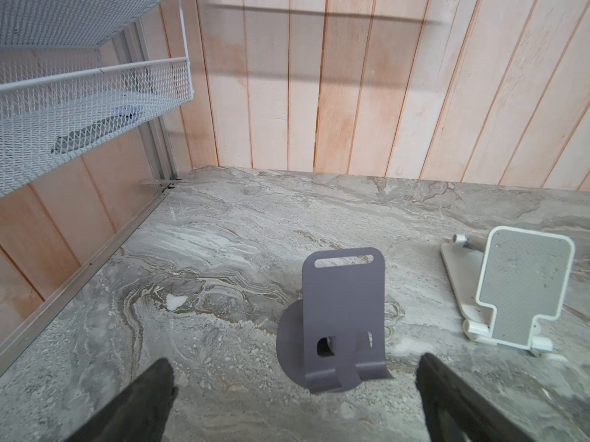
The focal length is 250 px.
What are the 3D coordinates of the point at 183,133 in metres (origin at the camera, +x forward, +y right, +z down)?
(0.470, -0.209, -0.153)

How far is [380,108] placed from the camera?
425mm

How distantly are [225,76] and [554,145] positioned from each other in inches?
22.52

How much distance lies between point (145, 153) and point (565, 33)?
0.676 m

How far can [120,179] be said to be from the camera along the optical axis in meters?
0.401

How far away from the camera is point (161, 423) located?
3.25 inches

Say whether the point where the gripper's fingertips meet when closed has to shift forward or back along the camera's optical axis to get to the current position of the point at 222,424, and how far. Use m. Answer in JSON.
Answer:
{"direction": "forward", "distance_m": 0.076}

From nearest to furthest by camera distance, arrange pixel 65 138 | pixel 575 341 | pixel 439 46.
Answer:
1. pixel 65 138
2. pixel 575 341
3. pixel 439 46

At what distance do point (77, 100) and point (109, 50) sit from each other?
21.6 cm

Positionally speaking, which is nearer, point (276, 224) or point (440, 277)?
point (440, 277)

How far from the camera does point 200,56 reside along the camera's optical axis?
40.6 cm

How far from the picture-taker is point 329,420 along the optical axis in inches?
6.83

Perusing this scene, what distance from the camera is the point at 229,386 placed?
188mm

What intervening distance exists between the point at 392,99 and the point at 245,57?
0.247 metres

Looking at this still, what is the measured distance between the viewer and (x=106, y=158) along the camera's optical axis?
1.224 feet

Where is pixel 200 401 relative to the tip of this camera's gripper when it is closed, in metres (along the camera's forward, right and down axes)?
(0.087, -0.068, 0.071)

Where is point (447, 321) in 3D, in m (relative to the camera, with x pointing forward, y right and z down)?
(0.239, 0.148, 0.091)

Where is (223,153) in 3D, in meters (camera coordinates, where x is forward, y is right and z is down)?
(0.484, -0.139, -0.122)

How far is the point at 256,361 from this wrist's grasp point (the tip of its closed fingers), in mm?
128

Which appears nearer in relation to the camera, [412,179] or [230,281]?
[230,281]

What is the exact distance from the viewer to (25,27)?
22.1cm

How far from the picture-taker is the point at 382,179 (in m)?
0.471

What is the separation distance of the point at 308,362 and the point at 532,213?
1.475 ft

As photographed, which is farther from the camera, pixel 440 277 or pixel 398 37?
pixel 398 37

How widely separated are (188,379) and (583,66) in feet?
2.094

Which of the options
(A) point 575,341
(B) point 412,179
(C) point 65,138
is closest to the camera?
(C) point 65,138

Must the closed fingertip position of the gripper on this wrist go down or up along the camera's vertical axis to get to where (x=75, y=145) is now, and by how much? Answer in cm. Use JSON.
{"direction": "up", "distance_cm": 11.0}
